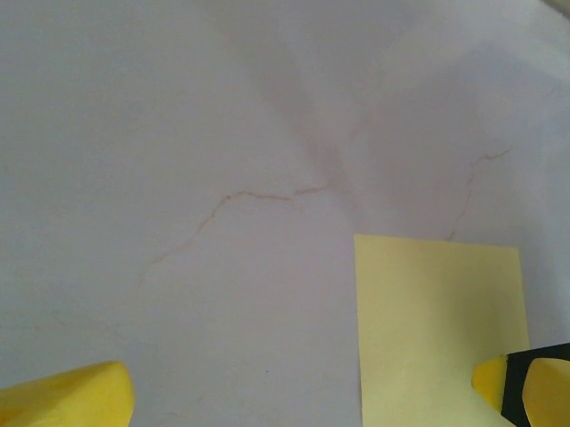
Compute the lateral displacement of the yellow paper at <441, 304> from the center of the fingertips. My estimate is 0.089 m right.
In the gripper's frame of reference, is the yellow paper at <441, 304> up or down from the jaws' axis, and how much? Move the gripper 0.105 m down.
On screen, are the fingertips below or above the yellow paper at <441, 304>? The fingertips appear below the yellow paper at <441, 304> in the photo.
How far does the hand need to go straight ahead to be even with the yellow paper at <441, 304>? Approx. 0.177 m.
